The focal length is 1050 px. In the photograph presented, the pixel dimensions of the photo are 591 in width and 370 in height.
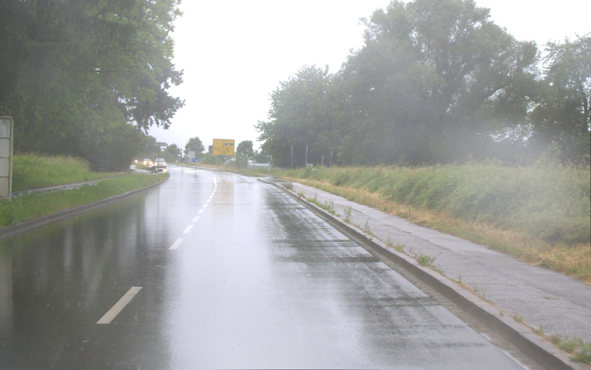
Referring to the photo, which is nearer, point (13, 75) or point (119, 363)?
point (119, 363)

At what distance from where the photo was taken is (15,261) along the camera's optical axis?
2662 cm

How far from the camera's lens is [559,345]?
27.4ft

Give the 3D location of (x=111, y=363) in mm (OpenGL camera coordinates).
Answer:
(-1401, -1392, -8109)

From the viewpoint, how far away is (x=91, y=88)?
44766 millimetres

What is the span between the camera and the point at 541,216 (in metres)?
20.7

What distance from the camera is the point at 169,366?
7.86m

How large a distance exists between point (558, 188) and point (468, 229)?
211 centimetres

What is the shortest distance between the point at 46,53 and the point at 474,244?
1227 cm

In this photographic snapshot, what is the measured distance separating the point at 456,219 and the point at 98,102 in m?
24.3

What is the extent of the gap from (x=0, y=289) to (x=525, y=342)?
20.1 m

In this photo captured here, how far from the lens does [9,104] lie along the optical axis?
29.9 meters

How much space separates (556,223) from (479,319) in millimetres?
8747

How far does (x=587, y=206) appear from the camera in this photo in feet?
64.1

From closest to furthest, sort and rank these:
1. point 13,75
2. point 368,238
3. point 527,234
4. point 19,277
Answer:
point 527,234 < point 368,238 < point 19,277 < point 13,75

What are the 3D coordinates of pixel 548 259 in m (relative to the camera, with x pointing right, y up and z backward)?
(3.76, -1.14, -15.56)

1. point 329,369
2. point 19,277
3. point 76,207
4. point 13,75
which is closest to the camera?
point 329,369

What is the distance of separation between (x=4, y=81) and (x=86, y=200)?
5.88 meters

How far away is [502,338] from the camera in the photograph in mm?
9587

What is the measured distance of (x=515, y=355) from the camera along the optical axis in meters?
8.84

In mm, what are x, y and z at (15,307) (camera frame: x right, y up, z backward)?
(-7011, -3169, -26628)

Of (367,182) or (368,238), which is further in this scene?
(367,182)

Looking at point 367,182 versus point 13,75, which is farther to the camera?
point 367,182
